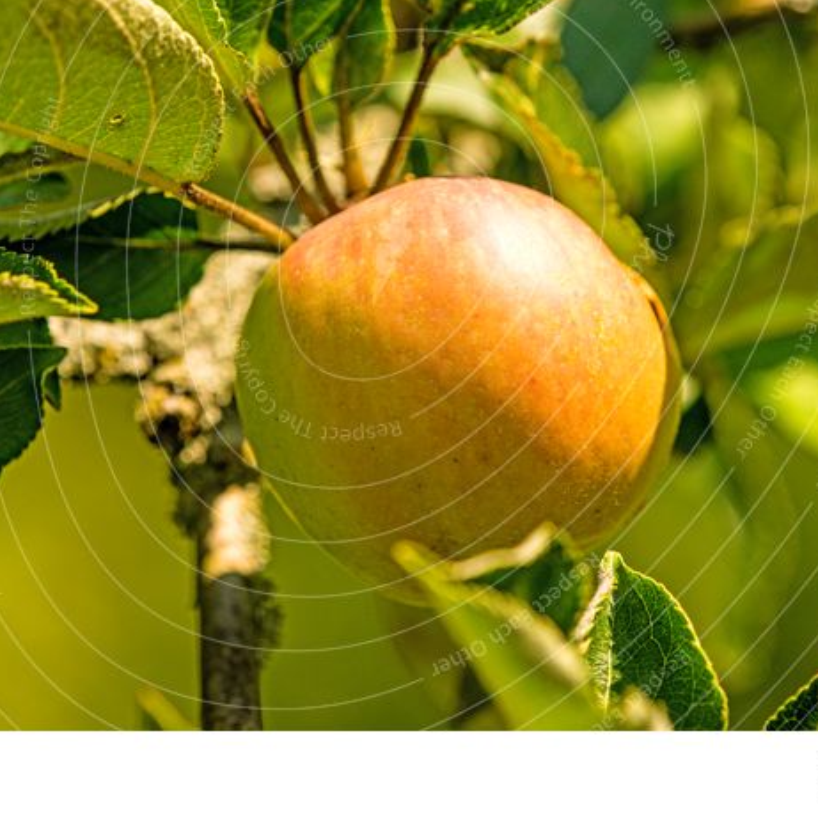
Input: depth from camera for the apple at (453, 377)
Output: 0.320 m.
Input: Tell me whether point (284, 430) is closer to the camera than point (689, 490). (yes/no)
Output: Yes.
Input: Is point (751, 451) in front of point (476, 270), as seen from the camera? (yes/no)
Output: No.
Input: Between point (476, 270) and the apple at (453, 377), what's the distance?
Output: 0.017 m.
Input: How far is point (751, 451) from point (284, 430)?
Output: 0.124 m.
